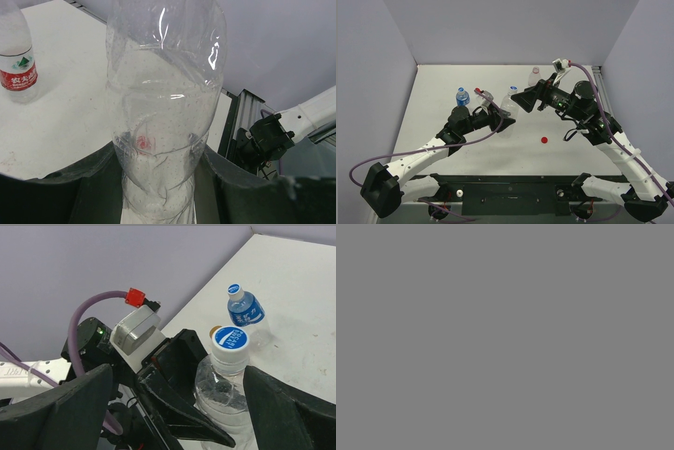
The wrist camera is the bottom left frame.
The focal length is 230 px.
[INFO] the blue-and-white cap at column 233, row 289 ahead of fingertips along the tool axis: 31 centimeters
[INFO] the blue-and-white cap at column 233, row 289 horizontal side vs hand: right
